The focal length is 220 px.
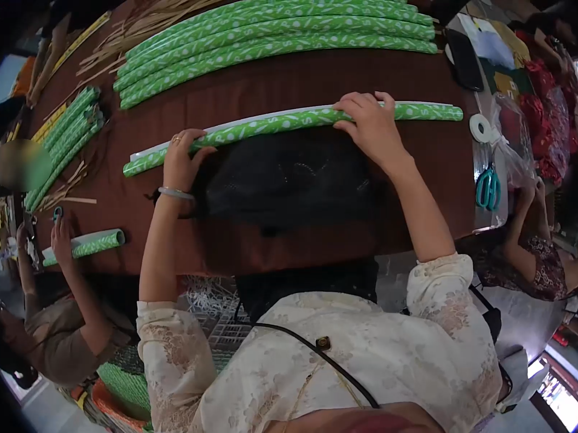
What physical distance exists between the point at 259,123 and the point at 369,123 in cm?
17.4

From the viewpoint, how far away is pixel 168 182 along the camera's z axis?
326mm

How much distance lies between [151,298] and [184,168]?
0.719 ft

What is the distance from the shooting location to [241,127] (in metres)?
0.343

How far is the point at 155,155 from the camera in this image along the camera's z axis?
0.361m

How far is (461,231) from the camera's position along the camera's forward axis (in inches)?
14.65

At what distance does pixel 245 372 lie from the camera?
0.210 m

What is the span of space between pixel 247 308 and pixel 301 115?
1.487ft

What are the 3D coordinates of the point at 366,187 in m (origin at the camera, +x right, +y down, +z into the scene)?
(0.126, -0.048, 0.347)

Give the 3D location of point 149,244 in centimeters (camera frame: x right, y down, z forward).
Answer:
(-22.9, 4.4, 30.9)

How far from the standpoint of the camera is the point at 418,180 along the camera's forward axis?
0.932ft

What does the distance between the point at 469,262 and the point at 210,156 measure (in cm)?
47.8

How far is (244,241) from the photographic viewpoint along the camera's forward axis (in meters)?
0.381

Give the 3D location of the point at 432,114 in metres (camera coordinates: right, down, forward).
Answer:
(0.260, -0.190, 0.312)

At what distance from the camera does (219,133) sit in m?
0.346

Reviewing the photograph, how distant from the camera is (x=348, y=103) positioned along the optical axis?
0.288m
